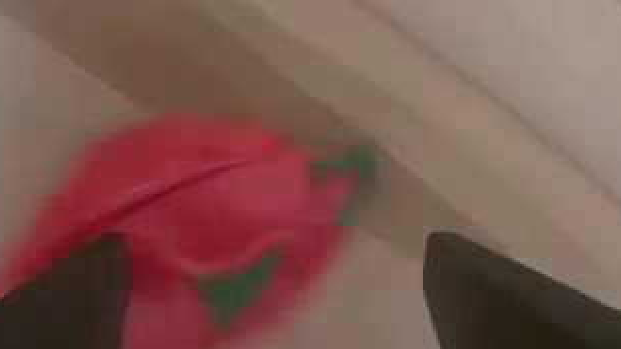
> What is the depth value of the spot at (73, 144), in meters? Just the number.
0.148
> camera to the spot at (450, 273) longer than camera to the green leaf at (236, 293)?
no
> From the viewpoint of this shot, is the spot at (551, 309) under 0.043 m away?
no
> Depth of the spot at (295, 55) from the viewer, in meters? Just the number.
0.165
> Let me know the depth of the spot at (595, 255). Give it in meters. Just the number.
0.200
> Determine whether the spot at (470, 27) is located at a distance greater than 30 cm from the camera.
no
